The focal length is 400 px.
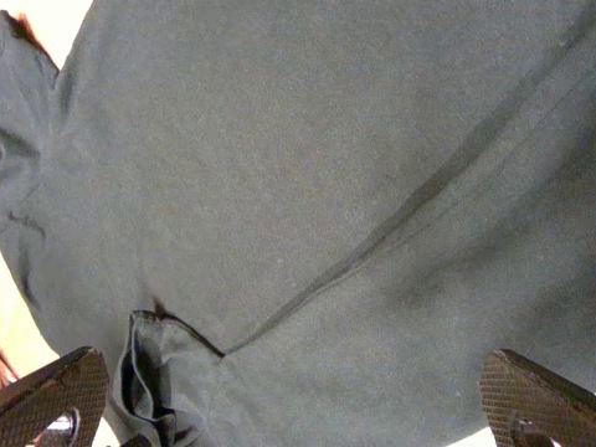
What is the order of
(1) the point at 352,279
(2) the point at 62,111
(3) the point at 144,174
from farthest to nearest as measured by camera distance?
(2) the point at 62,111 > (3) the point at 144,174 > (1) the point at 352,279

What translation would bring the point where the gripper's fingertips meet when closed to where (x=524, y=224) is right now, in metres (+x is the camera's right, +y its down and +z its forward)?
(0.104, -0.034, 0.088)

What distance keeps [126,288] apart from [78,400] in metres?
0.288

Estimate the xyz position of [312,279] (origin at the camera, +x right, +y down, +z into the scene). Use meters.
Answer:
(0.009, 0.035, 0.250)

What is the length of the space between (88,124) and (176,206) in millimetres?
106

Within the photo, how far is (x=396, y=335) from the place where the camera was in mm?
231

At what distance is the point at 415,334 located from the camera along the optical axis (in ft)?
0.738

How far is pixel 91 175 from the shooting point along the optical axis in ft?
1.089

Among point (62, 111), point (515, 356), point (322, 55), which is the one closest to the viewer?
point (515, 356)

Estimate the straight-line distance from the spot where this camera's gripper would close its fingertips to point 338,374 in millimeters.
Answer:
177

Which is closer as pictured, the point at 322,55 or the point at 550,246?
the point at 550,246

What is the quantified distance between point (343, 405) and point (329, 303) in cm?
7.3

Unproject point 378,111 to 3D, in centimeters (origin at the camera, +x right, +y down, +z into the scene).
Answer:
(4.0, -5.6, 20.2)

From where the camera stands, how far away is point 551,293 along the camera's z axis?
0.609 feet

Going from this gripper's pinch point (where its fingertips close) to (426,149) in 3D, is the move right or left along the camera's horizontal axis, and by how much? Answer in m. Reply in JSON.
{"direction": "right", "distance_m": 0.064}

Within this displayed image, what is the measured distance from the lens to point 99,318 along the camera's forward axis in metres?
0.385

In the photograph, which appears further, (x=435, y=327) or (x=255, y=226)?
(x=255, y=226)

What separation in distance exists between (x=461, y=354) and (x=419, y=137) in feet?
0.383

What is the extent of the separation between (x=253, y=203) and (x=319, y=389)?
0.132 meters

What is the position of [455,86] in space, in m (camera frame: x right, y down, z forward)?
(0.071, -0.062, 0.182)

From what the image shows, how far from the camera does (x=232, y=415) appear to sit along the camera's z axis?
0.323 metres

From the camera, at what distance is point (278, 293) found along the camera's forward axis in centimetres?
26.6

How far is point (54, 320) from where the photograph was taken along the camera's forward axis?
435 mm

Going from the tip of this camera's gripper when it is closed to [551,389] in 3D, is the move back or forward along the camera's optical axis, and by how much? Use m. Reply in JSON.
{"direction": "back", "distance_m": 0.023}

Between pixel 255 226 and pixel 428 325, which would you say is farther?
pixel 255 226

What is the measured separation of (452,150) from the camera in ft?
0.623

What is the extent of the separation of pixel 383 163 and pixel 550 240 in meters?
0.084
